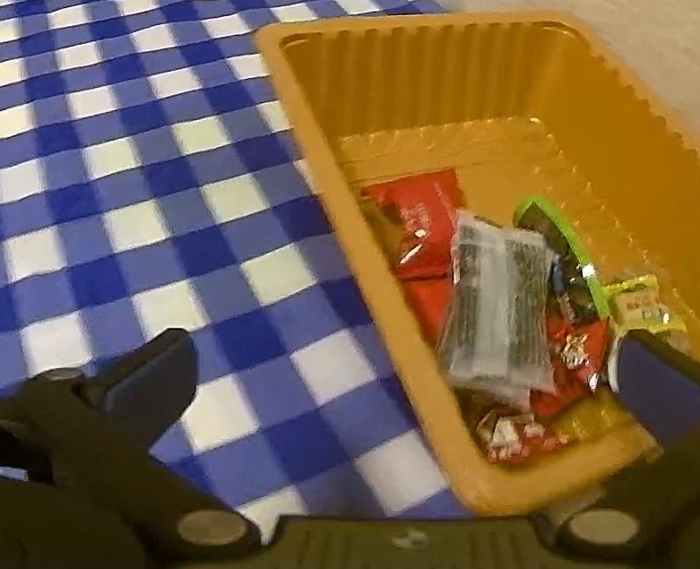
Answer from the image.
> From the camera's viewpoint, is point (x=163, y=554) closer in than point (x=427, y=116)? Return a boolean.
true
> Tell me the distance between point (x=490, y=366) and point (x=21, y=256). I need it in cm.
22.5 centimeters
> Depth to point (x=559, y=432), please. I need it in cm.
25.3 centimeters
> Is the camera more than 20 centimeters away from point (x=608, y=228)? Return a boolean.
true
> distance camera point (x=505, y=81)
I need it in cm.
40.0 centimeters
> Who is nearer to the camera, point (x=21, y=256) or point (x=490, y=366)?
point (x=490, y=366)
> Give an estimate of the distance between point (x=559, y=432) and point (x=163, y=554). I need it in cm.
21.7 centimeters
